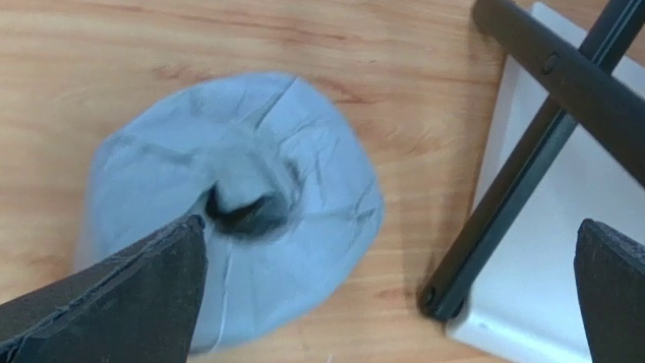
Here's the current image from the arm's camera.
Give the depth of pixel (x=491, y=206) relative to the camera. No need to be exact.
35 centimeters
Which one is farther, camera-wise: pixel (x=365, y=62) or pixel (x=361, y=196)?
pixel (x=365, y=62)
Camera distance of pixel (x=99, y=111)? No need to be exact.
36 centimeters
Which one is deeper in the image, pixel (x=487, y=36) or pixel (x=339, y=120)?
pixel (x=487, y=36)
